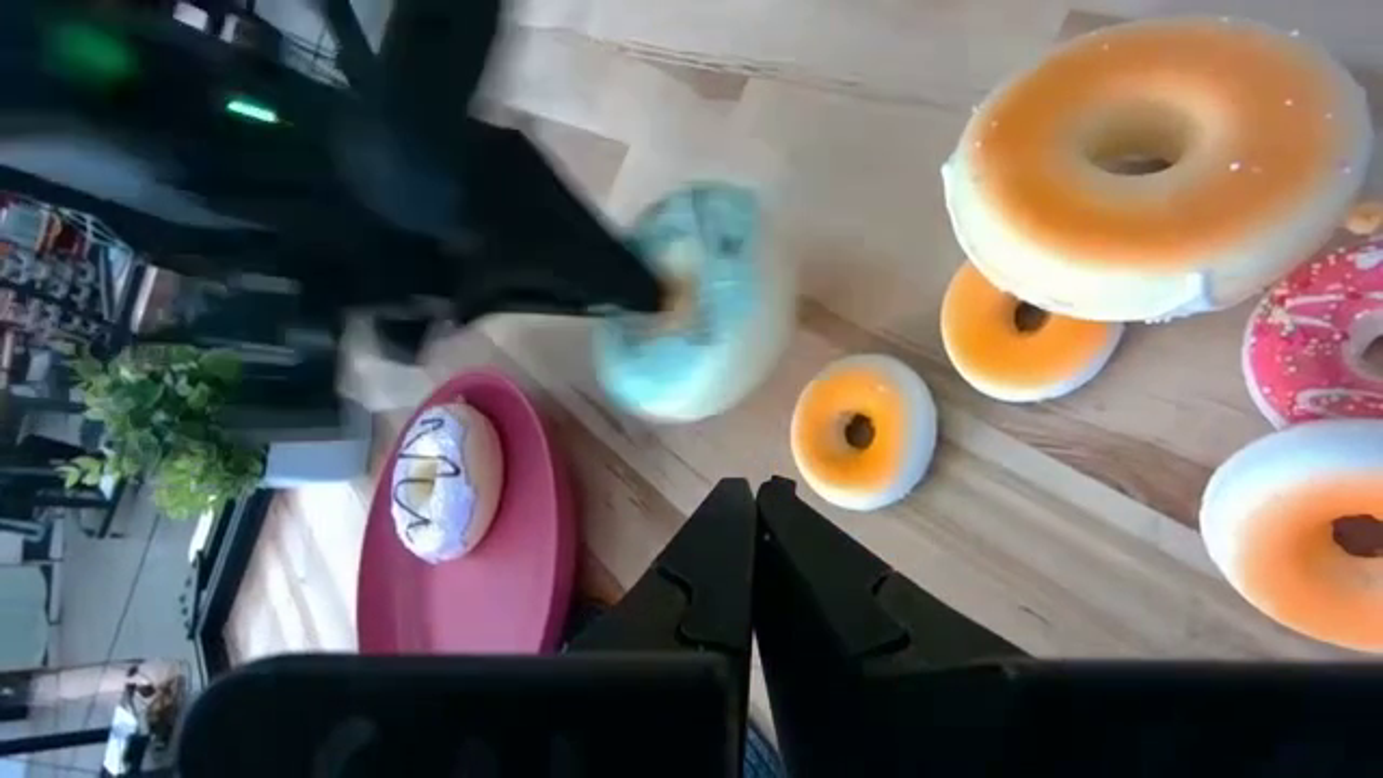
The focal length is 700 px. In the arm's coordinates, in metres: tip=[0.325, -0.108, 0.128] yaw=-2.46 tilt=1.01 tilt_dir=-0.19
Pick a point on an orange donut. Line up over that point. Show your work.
Orange donut: pixel (1025, 353)
Where the gripper would land: (1060, 575)
Offset right in the image ≈ 0.008 m, after correcting for the viewing angle (in raw pixels, the point is left of the landing spot)
Offset up in the image ≈ 0.058 m
Image right, in the arm's axes = (cos(yaw), sin(yaw)) = (cos(-2.46), sin(-2.46)) = (-0.777, -0.630)
Image up, in the arm's axes = (-sin(yaw), cos(yaw)) = (0.630, -0.777)
Move = offset right * image right + offset up * image up = 0.008 * (-0.777, -0.630) + 0.058 * (0.630, -0.777) = (0.030, -0.050) m
New position = tip + move = (0.325, -0.108) + (0.030, -0.050) = (0.355, -0.158) m
Length of the move = sqrt(0.030^2 + (-0.050)^2) = 0.058 m
Lined up already (within 0.02 m)? 0.058 >= 0.02, so no
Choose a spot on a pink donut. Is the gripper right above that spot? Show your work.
Pink donut: pixel (1312, 331)
Where the gripper would land: (1060, 575)
Offset right in the image ≈ 0.067 m
Offset up in the image ≈ 0.045 m
Image right, in the arm's axes = (cos(yaw), sin(yaw)) = (cos(-2.46), sin(-2.46)) = (-0.777, -0.630)
Image up, in the arm's axes = (-sin(yaw), cos(yaw)) = (0.630, -0.777)
Move = offset right * image right + offset up * image up = 0.067 * (-0.777, -0.630) + 0.045 * (0.630, -0.777) = (-0.024, -0.077) m
New position = tip + move = (0.325, -0.108) + (-0.024, -0.077) = (0.301, -0.185) m
Length of the move = sqrt((-0.024)^2 + (-0.077)^2) = 0.081 m
Lined up (within 0.02 m)? 0.081 >= 0.02, so no
